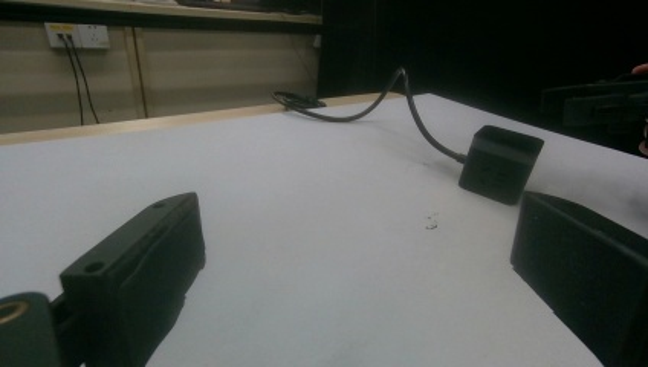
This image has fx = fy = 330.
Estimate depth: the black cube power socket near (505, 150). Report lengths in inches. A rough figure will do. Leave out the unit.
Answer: 12
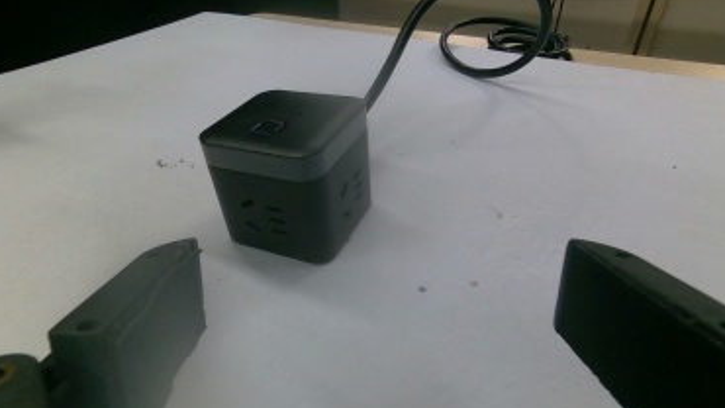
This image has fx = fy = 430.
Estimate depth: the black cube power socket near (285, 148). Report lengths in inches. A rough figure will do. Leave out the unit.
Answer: 7
